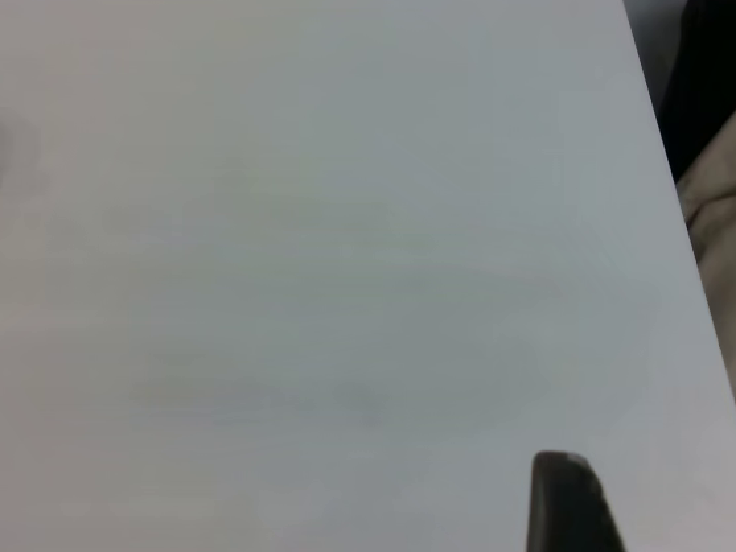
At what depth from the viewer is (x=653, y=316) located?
1.799 feet

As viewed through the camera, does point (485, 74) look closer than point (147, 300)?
No

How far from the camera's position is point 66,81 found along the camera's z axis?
618 mm

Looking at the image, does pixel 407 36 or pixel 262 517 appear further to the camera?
pixel 407 36

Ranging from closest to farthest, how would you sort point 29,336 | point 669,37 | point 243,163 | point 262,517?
point 262,517 → point 29,336 → point 243,163 → point 669,37

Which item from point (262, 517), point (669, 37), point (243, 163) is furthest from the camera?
point (669, 37)

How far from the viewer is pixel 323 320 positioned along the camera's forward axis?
530 millimetres

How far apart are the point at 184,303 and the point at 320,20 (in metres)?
0.28

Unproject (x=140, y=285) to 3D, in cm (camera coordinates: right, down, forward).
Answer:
(-15.0, 0.7, 53.4)

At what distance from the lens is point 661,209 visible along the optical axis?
1.954 ft

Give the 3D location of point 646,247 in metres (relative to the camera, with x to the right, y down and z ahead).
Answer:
(0.200, -0.020, 0.577)

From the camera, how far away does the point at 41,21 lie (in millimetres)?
648

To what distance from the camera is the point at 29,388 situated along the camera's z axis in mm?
493

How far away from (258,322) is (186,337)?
46 millimetres

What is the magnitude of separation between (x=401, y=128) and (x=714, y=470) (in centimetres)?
32.4

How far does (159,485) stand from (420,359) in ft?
0.58

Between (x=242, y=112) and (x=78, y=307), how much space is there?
0.19 meters

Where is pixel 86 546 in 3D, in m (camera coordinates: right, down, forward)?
(-0.155, 0.150, 0.448)

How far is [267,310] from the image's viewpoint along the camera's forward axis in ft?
1.74

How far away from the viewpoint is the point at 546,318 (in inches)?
21.32

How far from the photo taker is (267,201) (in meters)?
0.57

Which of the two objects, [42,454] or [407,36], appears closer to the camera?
[42,454]

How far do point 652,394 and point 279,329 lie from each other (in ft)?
0.80
